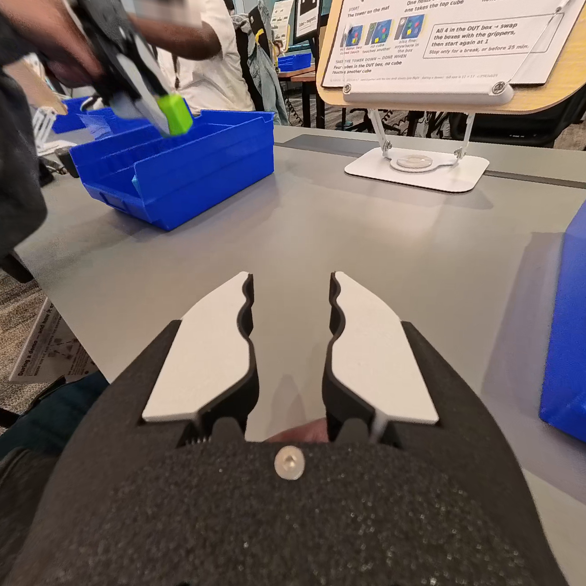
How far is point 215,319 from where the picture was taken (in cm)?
9.2

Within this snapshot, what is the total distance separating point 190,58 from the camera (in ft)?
3.228

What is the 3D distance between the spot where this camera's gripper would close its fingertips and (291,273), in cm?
14.7

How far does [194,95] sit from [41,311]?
117.2 cm

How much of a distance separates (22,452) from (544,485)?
18.36 inches

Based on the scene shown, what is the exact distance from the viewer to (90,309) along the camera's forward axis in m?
0.275

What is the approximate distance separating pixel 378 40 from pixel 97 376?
64.6 cm

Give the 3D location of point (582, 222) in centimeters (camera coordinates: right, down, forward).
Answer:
(28.1, -6.8, 23.9)

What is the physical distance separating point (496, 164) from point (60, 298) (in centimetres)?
70.7

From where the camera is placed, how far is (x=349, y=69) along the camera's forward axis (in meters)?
0.374

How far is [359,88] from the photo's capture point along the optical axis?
35.5 cm

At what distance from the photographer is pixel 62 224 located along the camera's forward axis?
17.28 inches

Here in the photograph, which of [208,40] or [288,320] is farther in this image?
[208,40]

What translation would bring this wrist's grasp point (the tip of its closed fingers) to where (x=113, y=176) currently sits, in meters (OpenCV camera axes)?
(-0.329, -0.205, 0.308)

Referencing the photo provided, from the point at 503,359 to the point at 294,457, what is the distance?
21.8 cm

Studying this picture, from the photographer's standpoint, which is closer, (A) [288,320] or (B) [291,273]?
(A) [288,320]

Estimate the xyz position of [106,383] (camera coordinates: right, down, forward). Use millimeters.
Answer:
(-278, 135, 366)

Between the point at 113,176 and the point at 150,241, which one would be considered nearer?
the point at 150,241

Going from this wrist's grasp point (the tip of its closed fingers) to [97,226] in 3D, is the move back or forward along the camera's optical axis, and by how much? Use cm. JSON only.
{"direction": "forward", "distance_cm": 27.9}

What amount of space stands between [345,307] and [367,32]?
1.525ft

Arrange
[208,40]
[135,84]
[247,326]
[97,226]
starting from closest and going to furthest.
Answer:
[247,326]
[135,84]
[97,226]
[208,40]

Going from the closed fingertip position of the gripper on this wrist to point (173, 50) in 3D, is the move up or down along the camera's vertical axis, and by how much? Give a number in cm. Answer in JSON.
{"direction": "up", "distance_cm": 91.0}

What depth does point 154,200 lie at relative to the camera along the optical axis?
1.122 ft

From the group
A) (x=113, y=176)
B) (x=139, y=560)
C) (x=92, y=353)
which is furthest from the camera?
(x=113, y=176)

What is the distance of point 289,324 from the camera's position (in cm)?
23.6

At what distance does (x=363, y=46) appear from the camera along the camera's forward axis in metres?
0.359

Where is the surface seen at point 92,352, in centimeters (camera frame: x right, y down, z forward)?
(-19.1, 5.7, 23.4)
